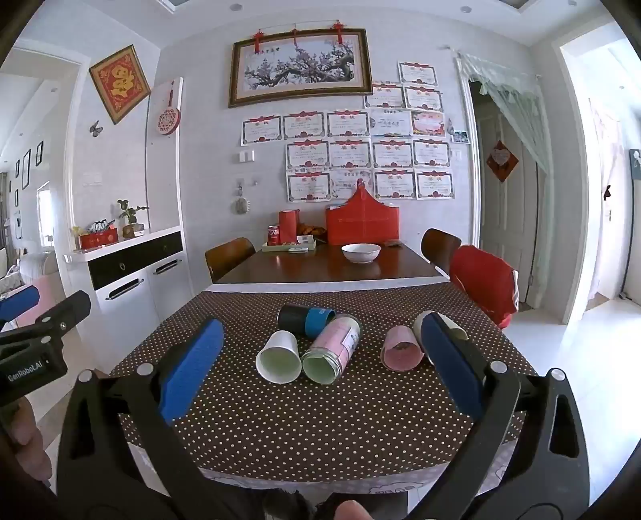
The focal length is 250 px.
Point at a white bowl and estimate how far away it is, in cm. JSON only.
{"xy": [359, 253], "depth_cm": 99.4}
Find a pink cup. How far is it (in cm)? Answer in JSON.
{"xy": [401, 353], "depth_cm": 37.2}
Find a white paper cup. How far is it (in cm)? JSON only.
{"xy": [279, 365], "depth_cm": 37.3}
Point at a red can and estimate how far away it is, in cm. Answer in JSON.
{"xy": [272, 232], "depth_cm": 141.3}
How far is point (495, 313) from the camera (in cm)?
56.7
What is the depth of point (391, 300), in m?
0.649
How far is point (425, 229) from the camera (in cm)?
152.6
